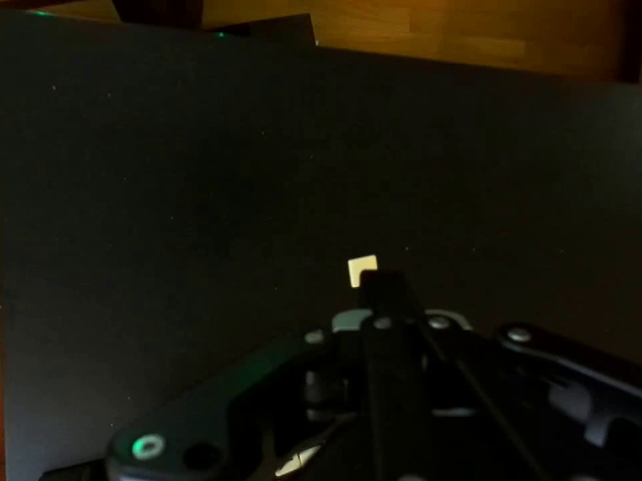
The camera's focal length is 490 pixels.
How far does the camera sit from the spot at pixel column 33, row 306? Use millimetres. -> ~283 millimetres.
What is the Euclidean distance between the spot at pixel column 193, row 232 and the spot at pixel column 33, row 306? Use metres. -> ~0.103 metres.
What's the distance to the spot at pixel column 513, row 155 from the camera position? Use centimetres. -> ~34.3 centimetres.
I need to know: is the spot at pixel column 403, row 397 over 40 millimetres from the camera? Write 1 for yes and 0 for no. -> 1
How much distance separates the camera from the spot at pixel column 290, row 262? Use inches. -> ~12.5 inches.
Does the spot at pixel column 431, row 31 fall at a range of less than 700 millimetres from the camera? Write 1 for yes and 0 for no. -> 0
